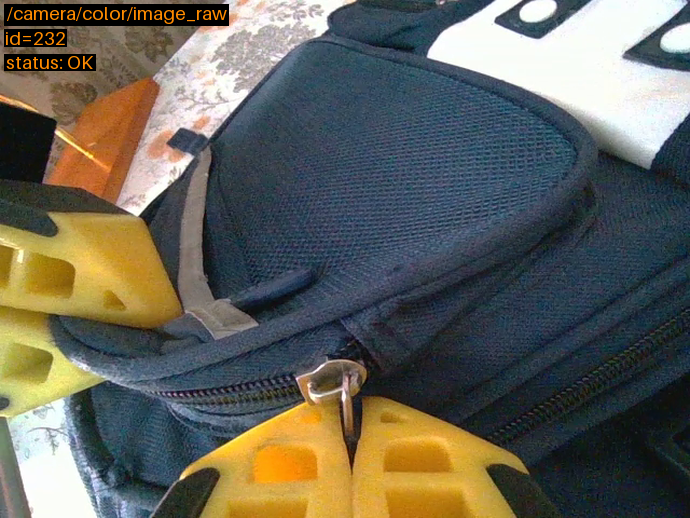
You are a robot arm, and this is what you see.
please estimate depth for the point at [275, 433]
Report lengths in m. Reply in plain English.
The distance between the camera and the point at [275, 433] comes out to 0.074 meters.
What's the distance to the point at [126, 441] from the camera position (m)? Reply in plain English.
The distance between the camera and the point at [126, 441] comes out to 0.121 meters.
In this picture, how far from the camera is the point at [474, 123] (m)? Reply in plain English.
The range from the camera to the point at [474, 123] is 0.126 meters.
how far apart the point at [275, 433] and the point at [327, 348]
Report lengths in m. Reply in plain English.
The segment joining the point at [275, 433] and the point at [327, 348] has a length of 0.020 meters.
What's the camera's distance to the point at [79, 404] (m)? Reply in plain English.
The photo places the point at [79, 404] at a depth of 0.128 meters.
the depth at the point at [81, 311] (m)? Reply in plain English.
In this image, the depth of the point at [81, 311] is roughly 0.108 meters.
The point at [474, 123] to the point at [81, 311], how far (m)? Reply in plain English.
distance from the point at [474, 123] to the point at [81, 311] is roughly 0.121 meters
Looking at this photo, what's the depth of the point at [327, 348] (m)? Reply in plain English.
The camera depth at the point at [327, 348] is 0.087 meters.
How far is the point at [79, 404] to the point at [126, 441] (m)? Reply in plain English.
The point at [126, 441] lies at a distance from the point at [79, 404] of about 0.021 meters.
